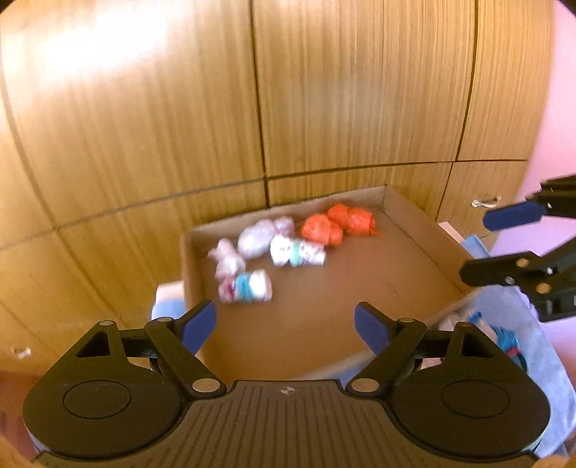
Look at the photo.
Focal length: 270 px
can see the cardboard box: yes
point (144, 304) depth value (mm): 435
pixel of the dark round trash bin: not in this picture
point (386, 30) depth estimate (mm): 234
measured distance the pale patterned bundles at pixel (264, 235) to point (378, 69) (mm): 259
